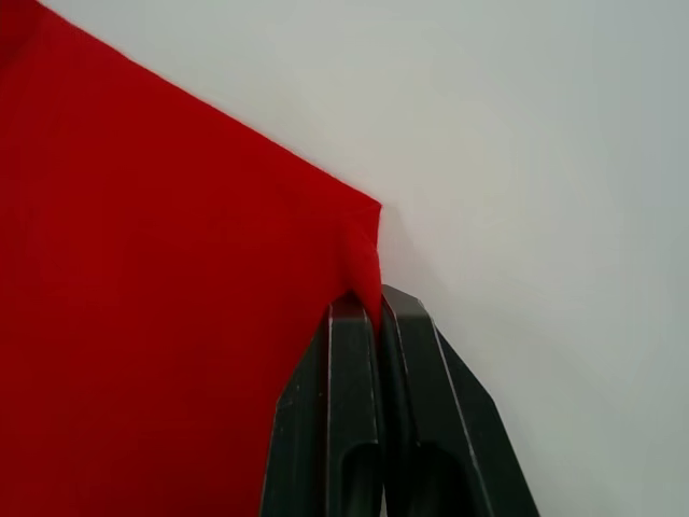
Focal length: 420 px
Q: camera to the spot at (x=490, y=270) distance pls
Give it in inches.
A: Roughly 4.2 in from the viewpoint.
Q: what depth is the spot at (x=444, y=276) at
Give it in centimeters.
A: 10.6 cm.
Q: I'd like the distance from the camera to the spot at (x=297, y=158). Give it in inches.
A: About 4.8 in.
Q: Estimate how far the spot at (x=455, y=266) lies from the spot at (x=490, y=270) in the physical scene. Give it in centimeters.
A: About 0.9 cm apart.
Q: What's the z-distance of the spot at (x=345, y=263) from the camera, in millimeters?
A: Close to 104 mm.
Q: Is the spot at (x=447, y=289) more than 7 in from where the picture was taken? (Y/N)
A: N.
